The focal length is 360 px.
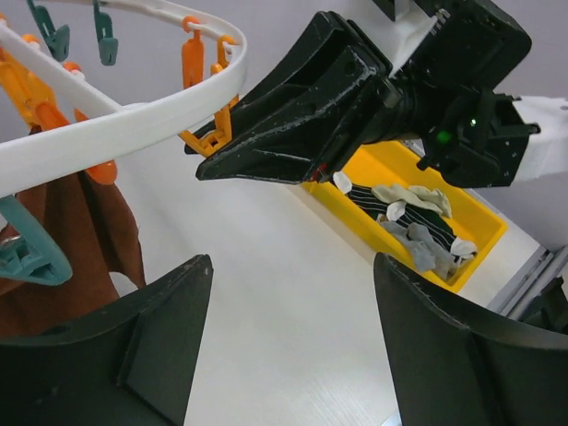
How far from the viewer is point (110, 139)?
132 millimetres

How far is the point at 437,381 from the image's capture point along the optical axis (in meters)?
0.089

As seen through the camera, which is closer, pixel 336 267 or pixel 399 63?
pixel 399 63

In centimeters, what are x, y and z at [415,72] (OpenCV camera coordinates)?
(9.9, -10.6, 26.9)

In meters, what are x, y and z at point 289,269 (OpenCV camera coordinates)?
(0.010, 0.094, 0.597)

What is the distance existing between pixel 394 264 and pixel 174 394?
8.6 cm

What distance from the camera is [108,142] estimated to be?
13.1 cm

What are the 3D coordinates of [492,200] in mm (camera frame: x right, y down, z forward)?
(509, -30, 864)

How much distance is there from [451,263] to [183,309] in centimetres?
59.3

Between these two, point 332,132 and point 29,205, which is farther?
point 29,205

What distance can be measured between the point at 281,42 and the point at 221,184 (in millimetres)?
403

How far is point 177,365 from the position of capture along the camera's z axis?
114 millimetres

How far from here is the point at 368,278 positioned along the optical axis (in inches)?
24.37

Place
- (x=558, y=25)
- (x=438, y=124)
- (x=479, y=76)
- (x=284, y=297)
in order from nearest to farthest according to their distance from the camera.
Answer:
(x=479, y=76) < (x=438, y=124) < (x=284, y=297) < (x=558, y=25)

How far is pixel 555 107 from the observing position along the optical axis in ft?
0.992

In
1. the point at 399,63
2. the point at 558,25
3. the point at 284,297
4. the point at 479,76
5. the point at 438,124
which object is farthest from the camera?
the point at 558,25

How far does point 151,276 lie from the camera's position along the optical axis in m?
0.539

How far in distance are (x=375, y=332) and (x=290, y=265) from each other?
0.171 metres

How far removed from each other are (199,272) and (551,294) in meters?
0.597

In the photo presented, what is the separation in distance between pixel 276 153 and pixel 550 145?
0.744 feet

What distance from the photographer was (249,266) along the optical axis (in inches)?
23.03

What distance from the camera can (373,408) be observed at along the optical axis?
486 millimetres

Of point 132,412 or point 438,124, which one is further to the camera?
point 438,124
